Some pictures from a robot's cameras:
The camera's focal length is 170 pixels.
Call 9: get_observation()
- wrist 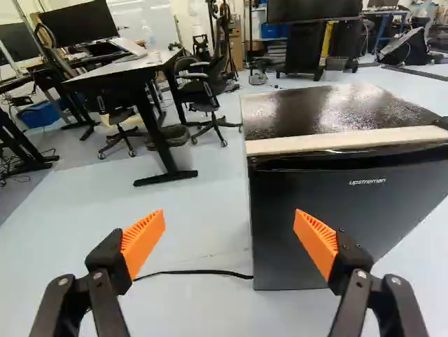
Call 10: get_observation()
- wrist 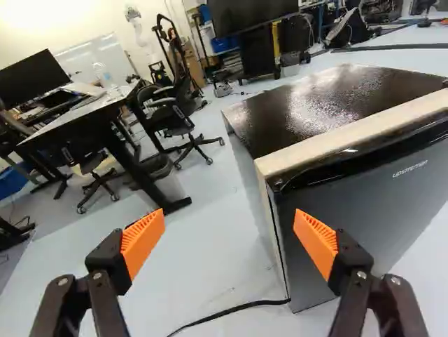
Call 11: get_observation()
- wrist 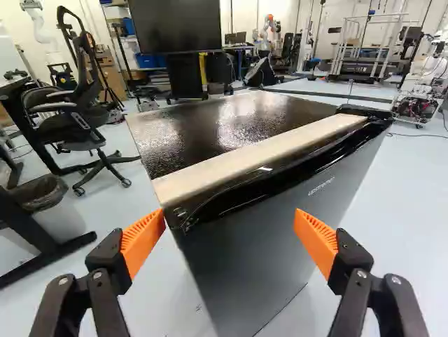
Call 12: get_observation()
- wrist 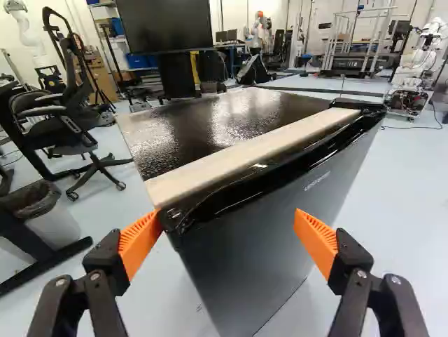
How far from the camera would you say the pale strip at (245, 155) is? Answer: 22.7 cm
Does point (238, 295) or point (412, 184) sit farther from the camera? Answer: point (412, 184)
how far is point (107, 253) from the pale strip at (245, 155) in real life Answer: 17.4 cm
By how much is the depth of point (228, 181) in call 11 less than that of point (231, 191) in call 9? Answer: 110.4 cm
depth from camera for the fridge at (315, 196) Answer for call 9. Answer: 35.9 cm
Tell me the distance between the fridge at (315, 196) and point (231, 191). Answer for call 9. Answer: 96.2 cm
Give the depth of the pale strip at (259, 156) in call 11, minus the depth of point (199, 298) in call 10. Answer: -59.6 cm
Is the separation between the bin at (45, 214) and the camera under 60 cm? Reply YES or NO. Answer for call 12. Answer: NO
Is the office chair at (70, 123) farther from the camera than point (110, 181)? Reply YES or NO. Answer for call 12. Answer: NO
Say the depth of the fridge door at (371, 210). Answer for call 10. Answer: 32.1 cm
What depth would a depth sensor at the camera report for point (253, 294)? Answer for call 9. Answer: 79.2 cm
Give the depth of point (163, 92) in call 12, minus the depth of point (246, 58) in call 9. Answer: -81.8 cm
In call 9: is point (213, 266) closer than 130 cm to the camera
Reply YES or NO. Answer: YES
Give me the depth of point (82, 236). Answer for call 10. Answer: 136.2 cm
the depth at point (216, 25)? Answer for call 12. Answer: 543.9 cm
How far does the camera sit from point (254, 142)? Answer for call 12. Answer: 25.6 cm
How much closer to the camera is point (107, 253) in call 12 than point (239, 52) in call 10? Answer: 404.8 cm
